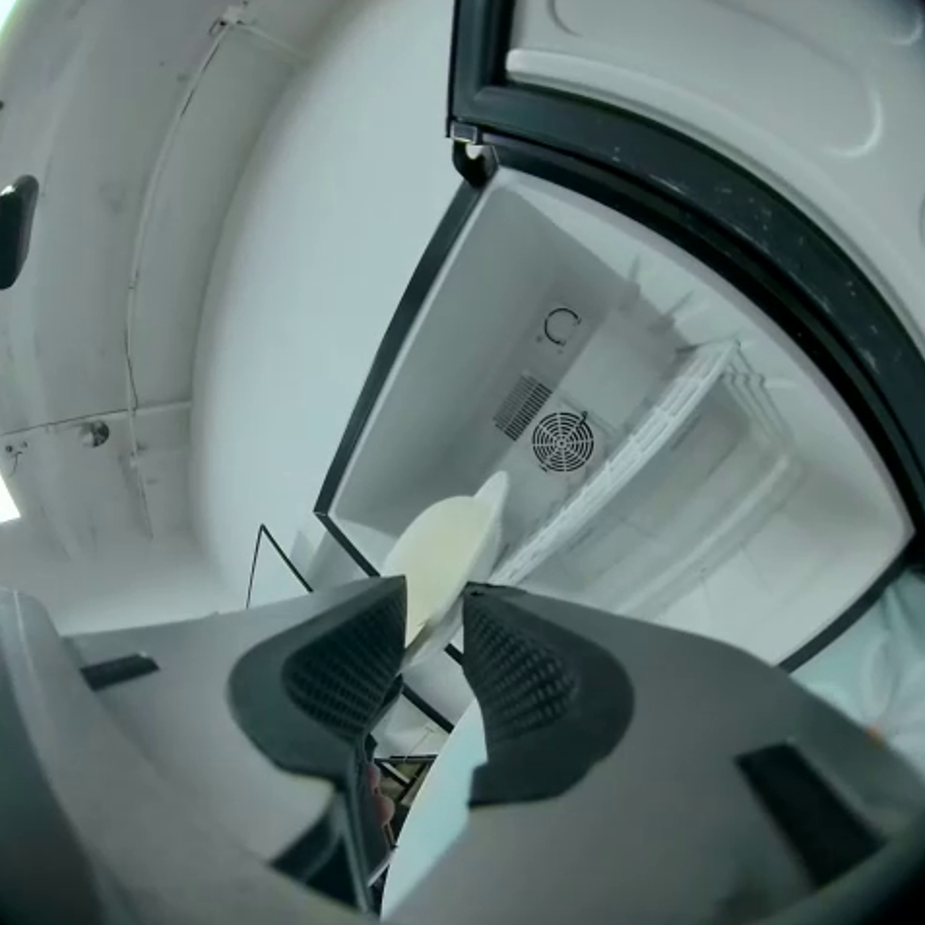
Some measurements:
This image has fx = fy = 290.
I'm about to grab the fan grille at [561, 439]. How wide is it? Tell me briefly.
Something like 0.079 m.

